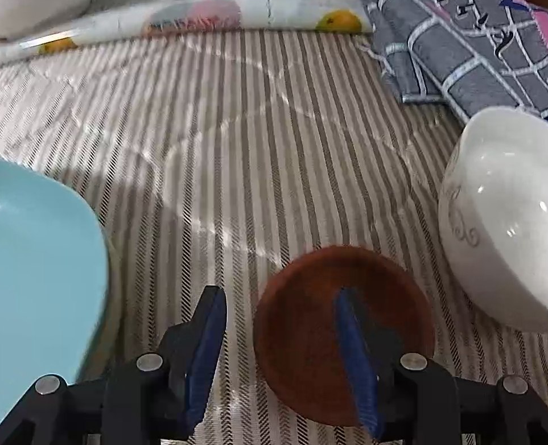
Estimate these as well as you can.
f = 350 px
From this vantage point, how far off is the point at (x=483, y=256) (inches)? Round it. roughly 5in
From this vantage point, how far off is the point at (x=515, y=6) (inches)? Round it. roughly 9in
From this vantage point, how far off is the point at (x=242, y=41) (inches)? Round it. roughly 10in
